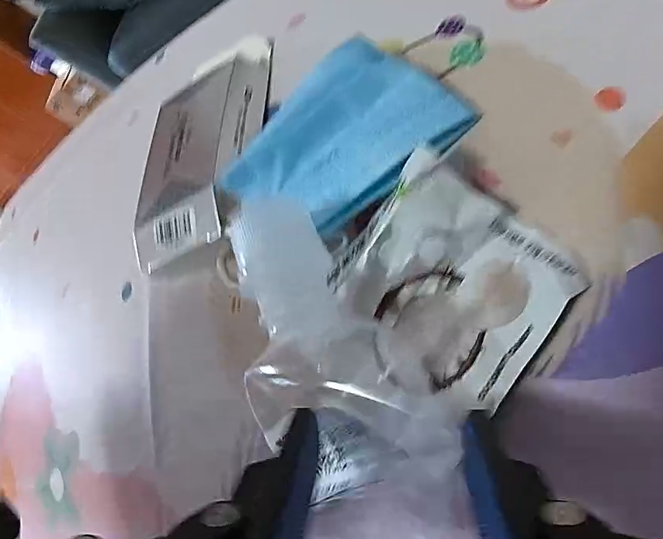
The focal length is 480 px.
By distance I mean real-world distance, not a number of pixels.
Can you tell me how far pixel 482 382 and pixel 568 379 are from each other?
0.025 meters

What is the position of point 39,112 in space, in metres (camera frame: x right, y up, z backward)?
(-1.587, 0.862, -2.128)

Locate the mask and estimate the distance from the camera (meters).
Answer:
(350, 133), 0.182 meters

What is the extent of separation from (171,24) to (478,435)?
1.492m

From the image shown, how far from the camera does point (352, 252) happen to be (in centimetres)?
15.5

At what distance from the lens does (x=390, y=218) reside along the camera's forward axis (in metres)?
0.152

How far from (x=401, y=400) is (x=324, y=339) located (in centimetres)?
2.8

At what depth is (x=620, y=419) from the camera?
104mm

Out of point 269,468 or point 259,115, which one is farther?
point 259,115

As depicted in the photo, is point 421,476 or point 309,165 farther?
point 309,165

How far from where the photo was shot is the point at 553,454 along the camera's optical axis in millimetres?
110

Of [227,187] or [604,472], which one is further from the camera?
[227,187]

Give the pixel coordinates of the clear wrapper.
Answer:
(374,389)

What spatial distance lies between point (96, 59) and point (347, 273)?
159.2cm

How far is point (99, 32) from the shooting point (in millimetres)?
1337

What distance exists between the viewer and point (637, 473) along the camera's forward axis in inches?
3.81

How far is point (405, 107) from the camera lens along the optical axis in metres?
0.173

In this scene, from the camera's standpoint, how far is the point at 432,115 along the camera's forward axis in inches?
6.53

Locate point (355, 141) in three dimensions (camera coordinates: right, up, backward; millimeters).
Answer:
(8, 49, -179)
